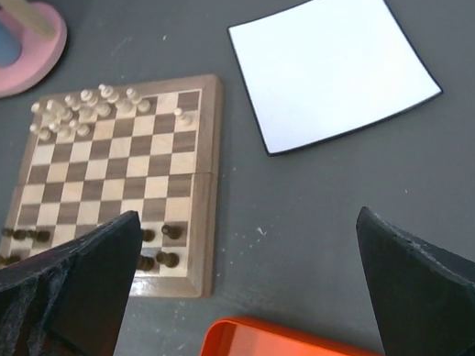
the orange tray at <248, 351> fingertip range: 29 centimeters
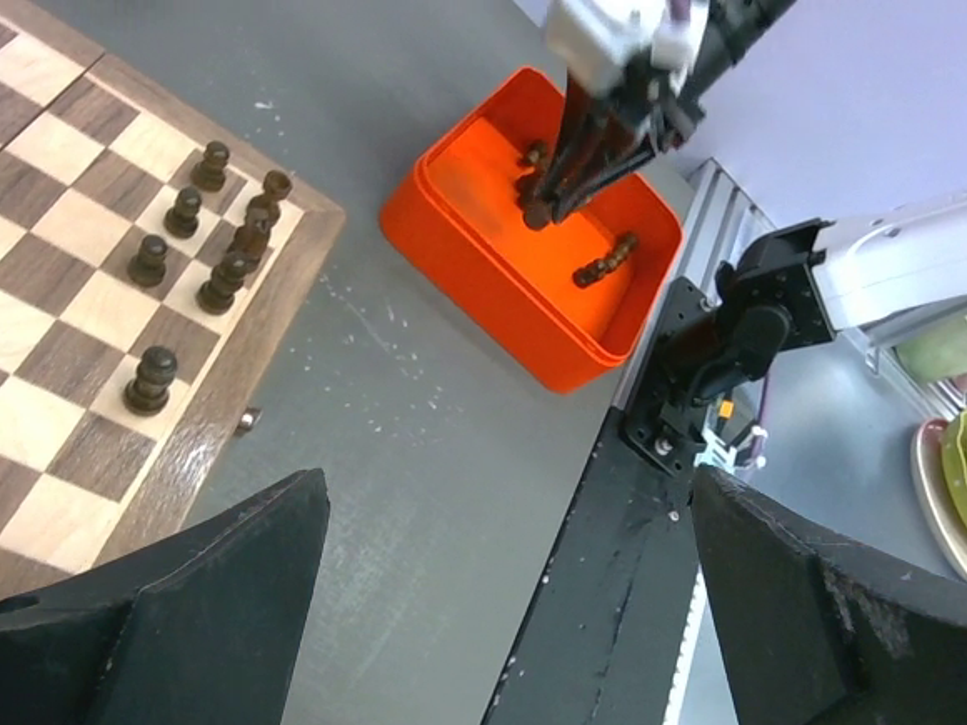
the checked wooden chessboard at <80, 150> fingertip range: 29 centimeters
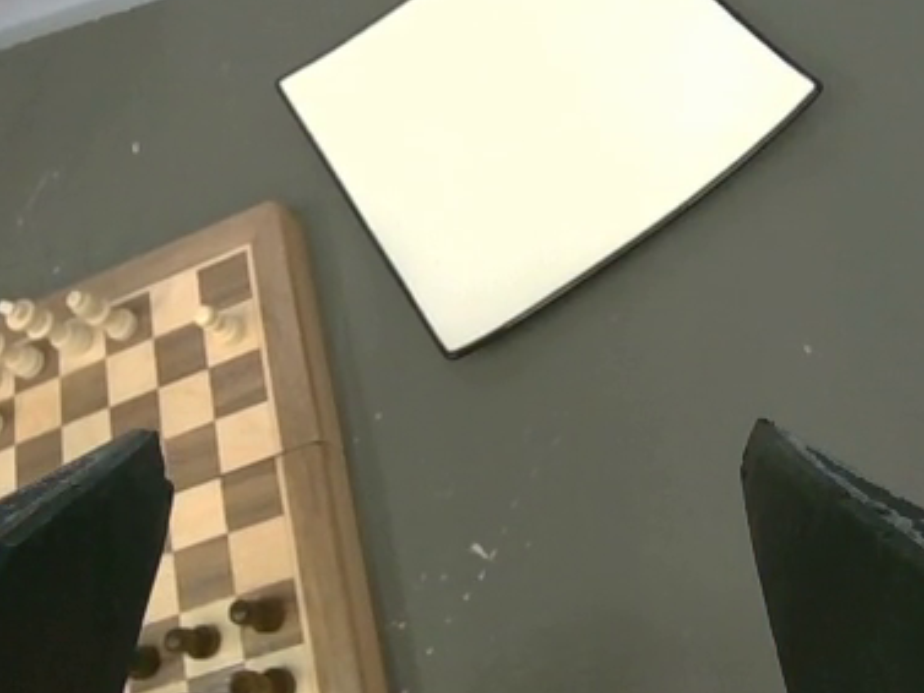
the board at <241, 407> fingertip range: 35 centimeters
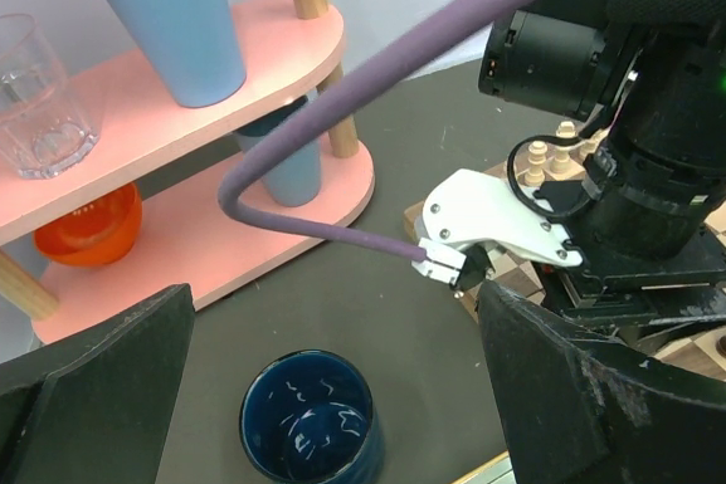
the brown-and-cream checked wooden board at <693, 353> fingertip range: 33 centimeters
